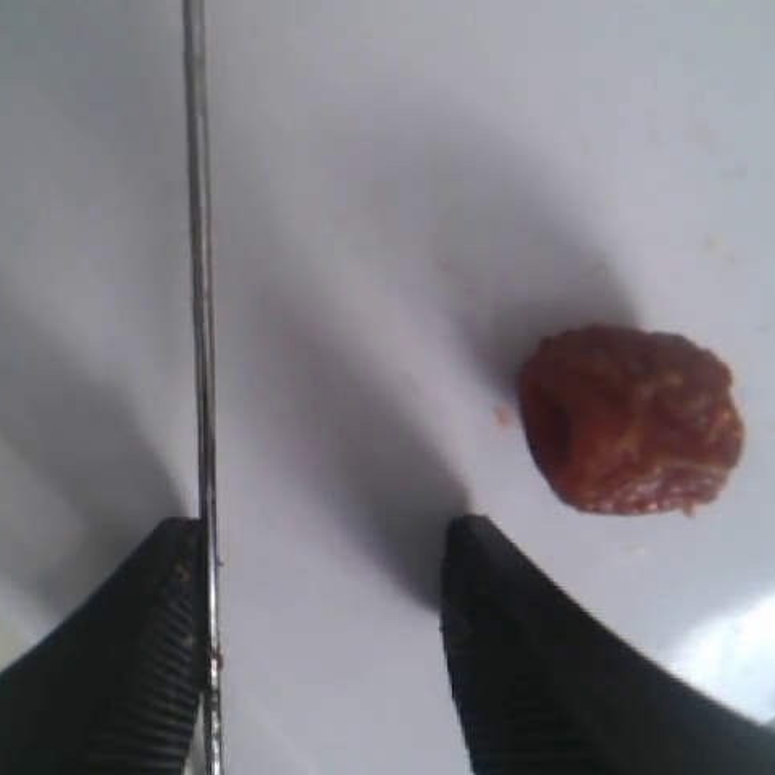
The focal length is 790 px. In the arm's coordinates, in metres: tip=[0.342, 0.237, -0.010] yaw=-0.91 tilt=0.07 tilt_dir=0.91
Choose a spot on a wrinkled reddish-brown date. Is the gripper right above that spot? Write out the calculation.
Wrinkled reddish-brown date: pixel (635, 431)
Spot straight below the gripper: (328, 564)
Gap right in the image ≈ 0.034 m
Gap up in the image ≈ 0.033 m
Image right, in the arm's axes = (cos(yaw), sin(yaw)) = (cos(-0.91), sin(-0.91)) = (0.614, -0.790)
Image up, in the arm's axes = (-sin(yaw), cos(yaw)) = (0.790, 0.614)
Move = gap right × image right + gap up × image up = 0.034 × (0.614, -0.790) + 0.033 × (0.790, 0.614) = (0.047, -0.007) m
Goal = tip + move = (0.342, 0.237) + (0.047, -0.007) = (0.389, 0.230) m
Distance to move = √(0.047² + (-0.007)²) = 0.048 m
Lined up (within 0.02 m)? 0.048 ≥ 0.02, so no
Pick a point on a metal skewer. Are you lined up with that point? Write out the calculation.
Metal skewer: pixel (204, 330)
Spot straight below the gripper: (328, 564)
Gap right in the image ≈ -0.020 m
Gap up in the image ≈ 0.037 m
Image right, in the arm's axes = (cos(yaw), sin(yaw)) = (cos(-0.91), sin(-0.91)) = (0.614, -0.790)
Image up, in the arm's axes = (-sin(yaw), cos(yaw)) = (0.790, 0.614)
Move = gap right × image right + gap up × image up = -0.020 × (0.614, -0.790) + 0.037 × (0.790, 0.614) = (0.017, 0.039) m
Goal = tip + move = (0.342, 0.237) + (0.017, 0.039) = (0.359, 0.276) m
Distance to move = √(0.017² + 0.039²) = 0.043 m
Lined up (within 0.02 m)? 0.043 ≥ 0.02, so no
